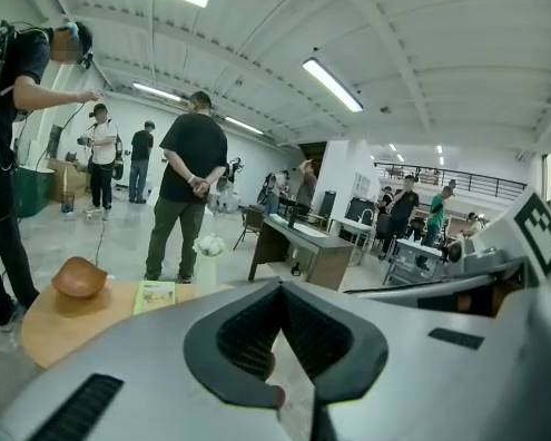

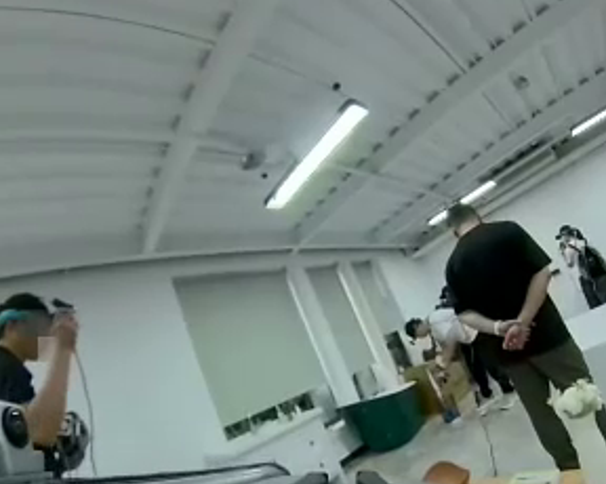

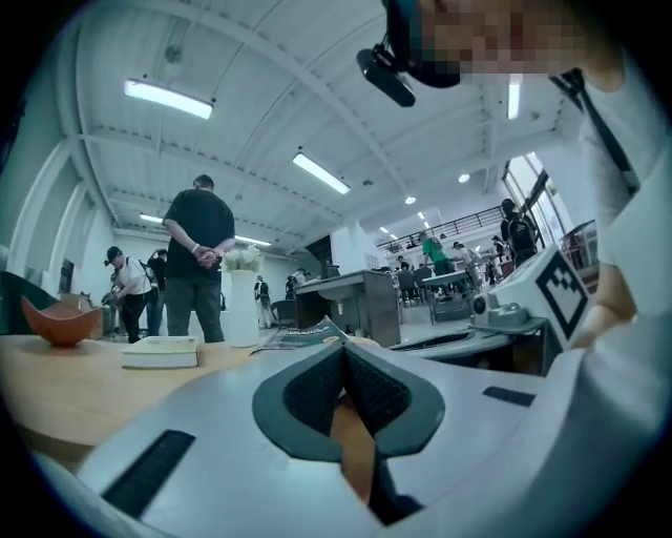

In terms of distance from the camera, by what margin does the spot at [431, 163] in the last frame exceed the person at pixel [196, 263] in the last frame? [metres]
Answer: 1.76 metres.
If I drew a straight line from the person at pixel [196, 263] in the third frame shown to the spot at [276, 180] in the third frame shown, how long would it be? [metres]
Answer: They're about 2.52 metres apart.
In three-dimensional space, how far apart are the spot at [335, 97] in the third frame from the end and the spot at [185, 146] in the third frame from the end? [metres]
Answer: My estimate is 2.75 metres.
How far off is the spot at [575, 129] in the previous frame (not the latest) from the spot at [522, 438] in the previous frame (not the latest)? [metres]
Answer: ~3.66 metres
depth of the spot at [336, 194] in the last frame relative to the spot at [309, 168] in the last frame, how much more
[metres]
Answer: 1.25 metres behind.
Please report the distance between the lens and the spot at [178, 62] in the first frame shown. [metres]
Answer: The depth is 2.04 metres.
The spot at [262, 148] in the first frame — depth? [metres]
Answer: The spot at [262, 148] in the first frame sits about 5.06 metres away.
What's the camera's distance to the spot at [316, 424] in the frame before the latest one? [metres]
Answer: That's 2.52 metres.
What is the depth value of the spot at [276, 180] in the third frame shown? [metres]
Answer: It's 2.69 metres away.
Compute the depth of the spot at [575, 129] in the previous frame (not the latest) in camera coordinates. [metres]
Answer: Close to 3.15 metres.
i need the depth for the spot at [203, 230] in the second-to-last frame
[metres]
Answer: 3.34 metres or so.
